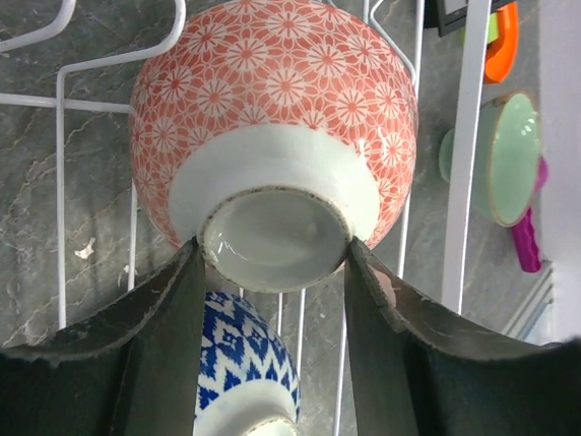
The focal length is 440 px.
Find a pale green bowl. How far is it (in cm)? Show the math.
Position in the image: (520, 146)
Endpoints: (500, 223), (513, 94)
Apparent size = √((513 - 500)² + (223 - 94)²) = 130 px
Physical size ≈ 11.2 cm
Depth = focal length × physical size / apparent size = 440 × 11.2 / 130 = 37.9 cm
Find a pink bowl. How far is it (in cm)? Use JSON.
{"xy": [275, 113], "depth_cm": 12.7}
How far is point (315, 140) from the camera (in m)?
0.128
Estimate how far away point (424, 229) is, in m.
0.411
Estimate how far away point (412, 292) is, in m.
0.097
